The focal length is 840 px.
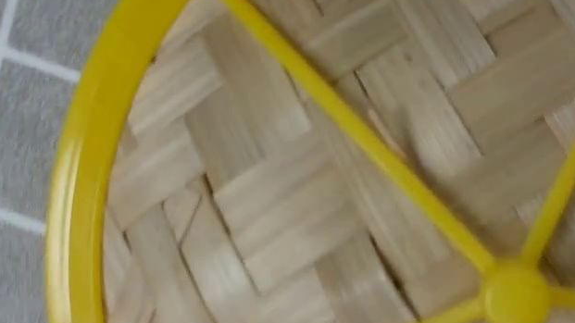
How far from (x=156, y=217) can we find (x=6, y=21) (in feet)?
0.225

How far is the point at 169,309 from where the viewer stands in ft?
0.666

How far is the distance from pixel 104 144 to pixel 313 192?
0.055m

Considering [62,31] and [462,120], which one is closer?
[462,120]

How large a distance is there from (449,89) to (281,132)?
0.129 ft

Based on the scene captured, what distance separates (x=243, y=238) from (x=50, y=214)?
51 millimetres

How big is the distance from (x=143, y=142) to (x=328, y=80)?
0.048 m

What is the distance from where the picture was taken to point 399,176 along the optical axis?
18.2 cm

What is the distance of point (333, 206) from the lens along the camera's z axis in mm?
189

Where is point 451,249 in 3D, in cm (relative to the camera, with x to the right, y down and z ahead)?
(3.5, 1.9, 17.9)

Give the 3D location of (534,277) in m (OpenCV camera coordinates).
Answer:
(0.050, 0.023, 0.165)

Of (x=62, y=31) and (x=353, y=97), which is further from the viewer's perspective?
(x=62, y=31)

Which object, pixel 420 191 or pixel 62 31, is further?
pixel 62 31

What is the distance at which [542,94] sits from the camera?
0.179 m

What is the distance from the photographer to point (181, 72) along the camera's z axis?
0.207 meters

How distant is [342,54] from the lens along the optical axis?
19.2cm

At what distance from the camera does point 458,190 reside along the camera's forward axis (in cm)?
18.0

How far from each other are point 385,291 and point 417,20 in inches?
2.40

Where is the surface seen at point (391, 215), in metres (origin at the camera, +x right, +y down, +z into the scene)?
(0.023, 0.012, 0.184)

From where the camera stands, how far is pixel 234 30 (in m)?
0.202

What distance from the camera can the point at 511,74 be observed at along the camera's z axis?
0.181 meters
